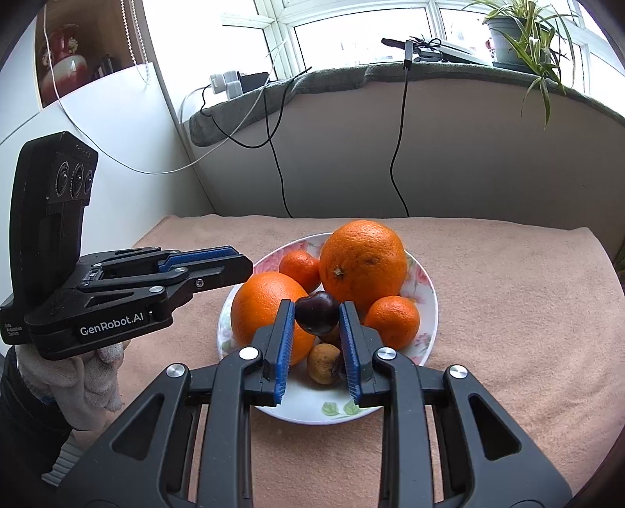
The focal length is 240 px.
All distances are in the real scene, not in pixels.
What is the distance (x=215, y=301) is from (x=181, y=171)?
433mm

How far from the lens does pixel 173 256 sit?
5.73 inches

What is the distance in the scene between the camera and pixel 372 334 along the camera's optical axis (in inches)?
3.58

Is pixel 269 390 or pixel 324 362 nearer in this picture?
pixel 269 390

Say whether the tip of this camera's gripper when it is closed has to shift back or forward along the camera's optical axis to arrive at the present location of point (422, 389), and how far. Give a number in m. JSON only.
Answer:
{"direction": "back", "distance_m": 0.067}

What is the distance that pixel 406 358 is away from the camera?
0.073 m

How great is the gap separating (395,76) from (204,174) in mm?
496

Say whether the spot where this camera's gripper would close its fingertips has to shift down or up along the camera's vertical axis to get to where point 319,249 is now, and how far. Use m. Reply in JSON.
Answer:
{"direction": "up", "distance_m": 0.033}

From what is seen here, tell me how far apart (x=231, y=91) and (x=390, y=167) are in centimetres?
36.3

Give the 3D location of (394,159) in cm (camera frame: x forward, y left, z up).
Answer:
(33.3, -12.2, 13.2)

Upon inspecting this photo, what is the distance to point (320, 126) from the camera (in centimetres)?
37.3

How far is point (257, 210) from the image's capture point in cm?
55.6

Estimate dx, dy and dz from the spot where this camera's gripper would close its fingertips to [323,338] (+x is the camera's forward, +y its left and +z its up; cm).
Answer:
(4.3, -0.6, -3.3)

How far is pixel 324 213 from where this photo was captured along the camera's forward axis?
48.6cm

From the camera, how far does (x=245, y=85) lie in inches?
16.29

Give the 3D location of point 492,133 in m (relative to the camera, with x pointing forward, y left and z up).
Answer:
(0.271, -0.283, 0.180)

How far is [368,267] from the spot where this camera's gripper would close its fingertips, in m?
0.051

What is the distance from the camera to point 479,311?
0.546 ft

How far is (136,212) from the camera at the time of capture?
418mm

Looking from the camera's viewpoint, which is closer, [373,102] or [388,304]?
[388,304]

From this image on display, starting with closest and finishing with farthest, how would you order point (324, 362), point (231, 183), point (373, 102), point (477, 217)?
point (324, 362)
point (373, 102)
point (477, 217)
point (231, 183)

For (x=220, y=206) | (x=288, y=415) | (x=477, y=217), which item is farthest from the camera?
(x=220, y=206)

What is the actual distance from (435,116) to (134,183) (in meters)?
0.593

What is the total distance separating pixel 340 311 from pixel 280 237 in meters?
0.212

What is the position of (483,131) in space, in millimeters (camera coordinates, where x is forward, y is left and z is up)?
(277, -267, 182)

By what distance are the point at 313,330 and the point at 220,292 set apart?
18.1 centimetres
